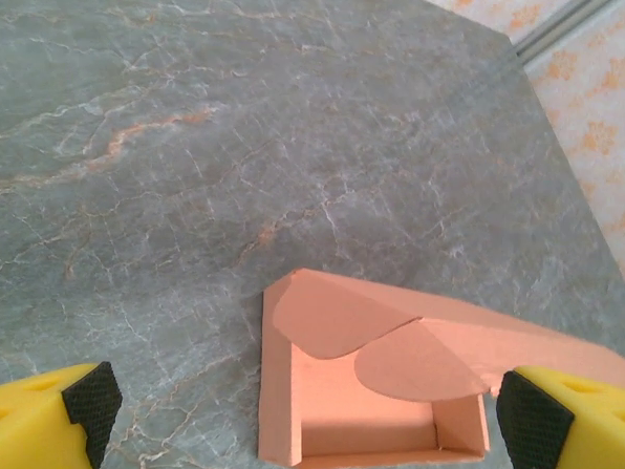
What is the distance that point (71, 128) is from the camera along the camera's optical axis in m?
0.245

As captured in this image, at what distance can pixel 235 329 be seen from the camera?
0.836ft

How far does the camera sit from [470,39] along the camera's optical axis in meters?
0.620

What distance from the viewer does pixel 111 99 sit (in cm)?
26.6

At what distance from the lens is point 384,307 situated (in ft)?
0.561

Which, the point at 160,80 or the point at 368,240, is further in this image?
the point at 368,240

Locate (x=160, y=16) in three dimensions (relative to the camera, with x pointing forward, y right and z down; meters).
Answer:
(0.315, -0.118, -0.170)

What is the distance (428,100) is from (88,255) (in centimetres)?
40.5

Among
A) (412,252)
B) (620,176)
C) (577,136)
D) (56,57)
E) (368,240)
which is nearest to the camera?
(56,57)

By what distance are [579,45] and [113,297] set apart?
79.6 cm

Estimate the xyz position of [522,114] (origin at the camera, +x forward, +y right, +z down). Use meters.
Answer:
(0.618, 0.314, -0.179)

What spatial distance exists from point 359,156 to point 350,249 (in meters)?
0.096

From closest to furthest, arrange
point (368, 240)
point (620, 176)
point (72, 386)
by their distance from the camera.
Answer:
point (72, 386)
point (368, 240)
point (620, 176)

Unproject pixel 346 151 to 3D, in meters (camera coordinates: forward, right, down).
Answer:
(0.373, 0.031, -0.075)

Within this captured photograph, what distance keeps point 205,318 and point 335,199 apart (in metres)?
0.149

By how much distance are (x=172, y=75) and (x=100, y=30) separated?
54 millimetres

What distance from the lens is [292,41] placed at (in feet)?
1.275

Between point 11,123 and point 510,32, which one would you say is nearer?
point 11,123

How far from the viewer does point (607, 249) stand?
1.975 ft

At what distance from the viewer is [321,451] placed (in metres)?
0.253

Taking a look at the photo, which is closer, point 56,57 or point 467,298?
point 56,57

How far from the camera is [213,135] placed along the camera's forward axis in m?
0.300

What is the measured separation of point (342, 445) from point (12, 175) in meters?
0.251
